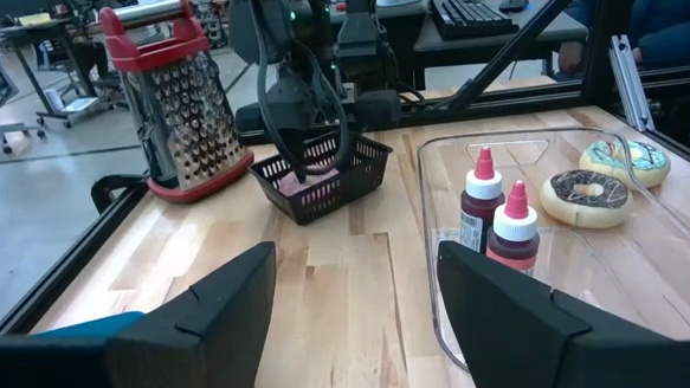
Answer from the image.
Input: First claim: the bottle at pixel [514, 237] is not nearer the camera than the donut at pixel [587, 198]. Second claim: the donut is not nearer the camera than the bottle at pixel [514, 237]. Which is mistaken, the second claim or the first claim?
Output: the first claim
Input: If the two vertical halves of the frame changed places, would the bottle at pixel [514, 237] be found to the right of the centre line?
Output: no
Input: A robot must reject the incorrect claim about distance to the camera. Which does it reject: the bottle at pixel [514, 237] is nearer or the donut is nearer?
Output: the donut is nearer
